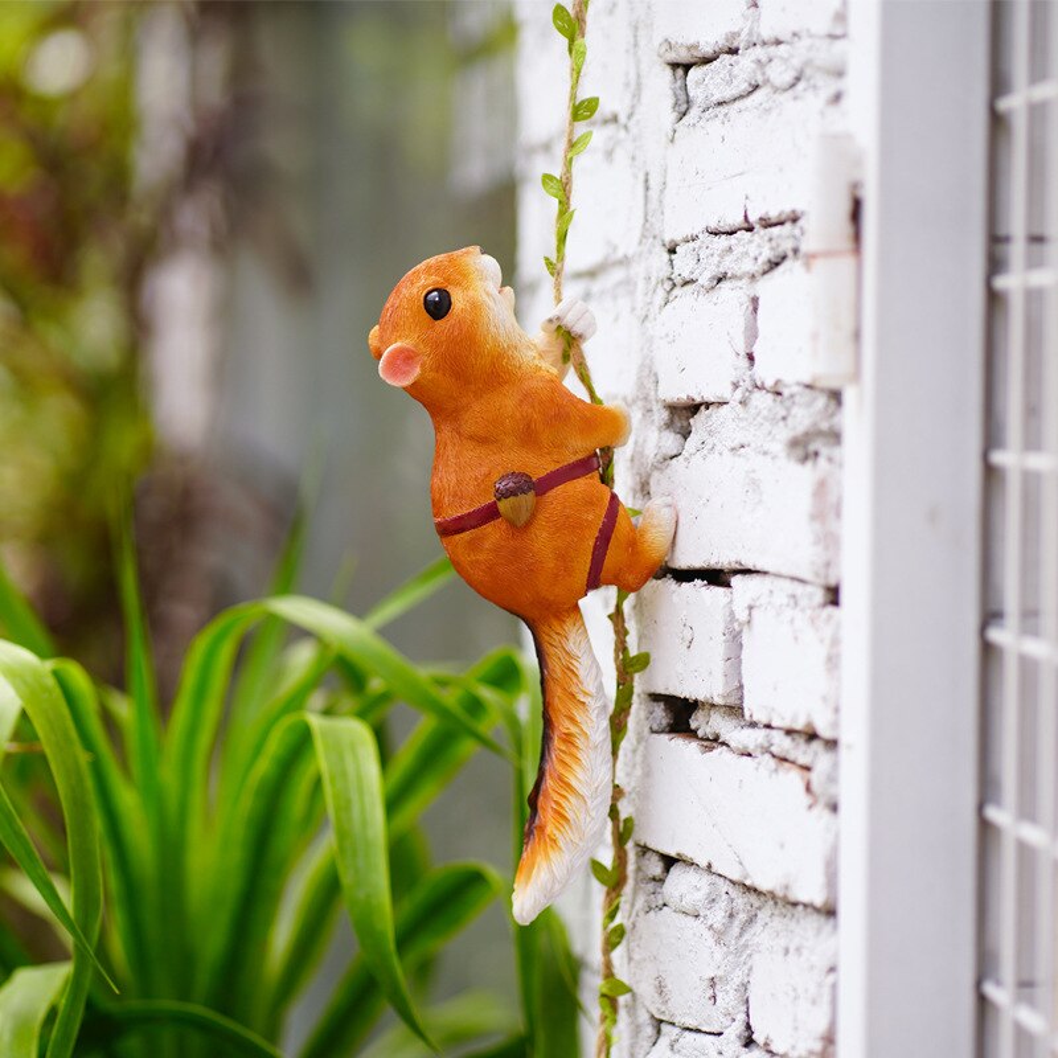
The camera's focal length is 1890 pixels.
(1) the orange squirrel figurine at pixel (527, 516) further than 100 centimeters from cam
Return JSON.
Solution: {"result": false}
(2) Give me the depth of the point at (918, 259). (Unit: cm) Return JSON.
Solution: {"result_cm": 69.8}
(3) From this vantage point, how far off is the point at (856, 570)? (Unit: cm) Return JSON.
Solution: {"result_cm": 70.4}
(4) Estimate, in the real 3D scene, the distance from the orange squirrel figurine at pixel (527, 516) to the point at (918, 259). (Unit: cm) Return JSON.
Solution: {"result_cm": 18.1}
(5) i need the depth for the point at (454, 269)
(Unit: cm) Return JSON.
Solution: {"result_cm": 76.6}
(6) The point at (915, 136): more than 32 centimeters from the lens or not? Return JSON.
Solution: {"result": true}
